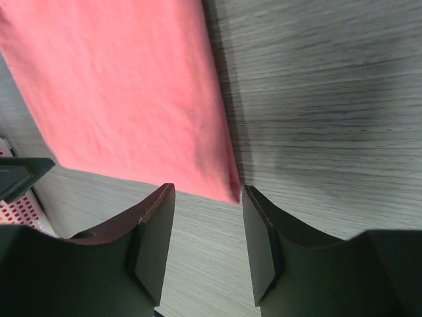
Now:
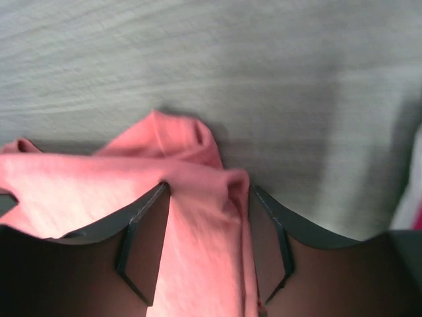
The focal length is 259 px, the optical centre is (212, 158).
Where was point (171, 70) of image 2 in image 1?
out of view
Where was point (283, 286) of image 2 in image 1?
on the gripper
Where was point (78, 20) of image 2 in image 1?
out of view
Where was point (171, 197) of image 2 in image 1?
moved
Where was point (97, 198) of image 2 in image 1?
out of view
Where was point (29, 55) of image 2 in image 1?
out of view
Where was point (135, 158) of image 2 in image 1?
out of view
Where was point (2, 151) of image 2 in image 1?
out of view
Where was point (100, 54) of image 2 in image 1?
out of view
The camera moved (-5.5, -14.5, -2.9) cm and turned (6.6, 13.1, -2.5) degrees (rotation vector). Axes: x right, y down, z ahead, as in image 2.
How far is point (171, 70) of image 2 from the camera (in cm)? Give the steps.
Same point in image 1: out of view, so can't triangulate
Depth ≈ 15.0 cm
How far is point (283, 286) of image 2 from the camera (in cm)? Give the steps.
Same point in image 1: it moves with the camera, so can't triangulate
Depth ≈ 7.3 cm
